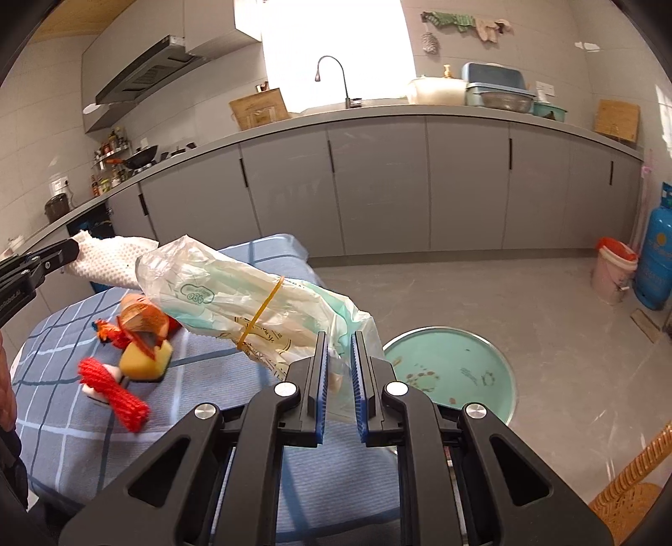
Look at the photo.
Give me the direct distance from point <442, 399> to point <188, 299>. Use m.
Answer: approximately 0.506 meters
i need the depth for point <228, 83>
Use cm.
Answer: approximately 132.6 centimeters
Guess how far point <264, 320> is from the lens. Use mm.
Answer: approximately 124 millimeters
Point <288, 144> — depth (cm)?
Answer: approximately 104.0 centimeters
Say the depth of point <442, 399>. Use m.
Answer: approximately 0.454 meters
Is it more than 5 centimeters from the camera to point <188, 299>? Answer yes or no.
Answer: yes
